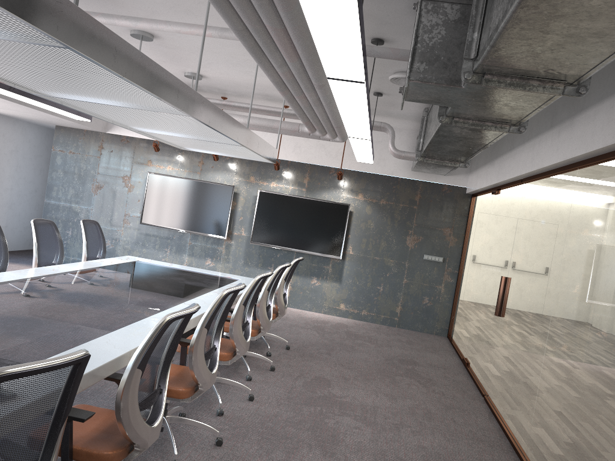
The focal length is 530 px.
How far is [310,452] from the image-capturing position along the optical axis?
3.85 meters

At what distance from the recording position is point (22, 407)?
1.72 metres

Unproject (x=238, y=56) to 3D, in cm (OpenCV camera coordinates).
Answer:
(-79, -200, 614)

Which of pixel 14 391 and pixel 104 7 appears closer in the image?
pixel 14 391

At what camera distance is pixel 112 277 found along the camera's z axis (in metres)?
5.35

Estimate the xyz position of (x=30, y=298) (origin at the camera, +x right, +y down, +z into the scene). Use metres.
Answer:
(-2.06, 0.51, 3.97)

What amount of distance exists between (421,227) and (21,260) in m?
7.16

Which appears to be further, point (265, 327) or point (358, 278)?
point (358, 278)

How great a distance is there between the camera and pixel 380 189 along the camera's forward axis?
9.09m

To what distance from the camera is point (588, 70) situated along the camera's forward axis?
2.77 metres

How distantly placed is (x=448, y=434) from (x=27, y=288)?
12.3 ft

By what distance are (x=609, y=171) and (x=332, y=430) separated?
282 centimetres

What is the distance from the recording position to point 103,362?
283 centimetres

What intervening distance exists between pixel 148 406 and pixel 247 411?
1.90 meters

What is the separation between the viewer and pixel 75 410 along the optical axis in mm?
2455

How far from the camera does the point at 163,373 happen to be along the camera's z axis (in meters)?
2.85

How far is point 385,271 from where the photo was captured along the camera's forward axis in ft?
29.9

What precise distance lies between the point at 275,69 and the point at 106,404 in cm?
300

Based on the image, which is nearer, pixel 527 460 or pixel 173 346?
pixel 173 346

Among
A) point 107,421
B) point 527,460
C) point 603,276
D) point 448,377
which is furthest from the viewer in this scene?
point 448,377

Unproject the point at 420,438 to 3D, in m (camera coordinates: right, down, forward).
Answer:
(0.94, 1.74, 4.44)

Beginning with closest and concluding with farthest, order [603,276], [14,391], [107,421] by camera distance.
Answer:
[14,391]
[107,421]
[603,276]

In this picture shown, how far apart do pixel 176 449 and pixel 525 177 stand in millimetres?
4301
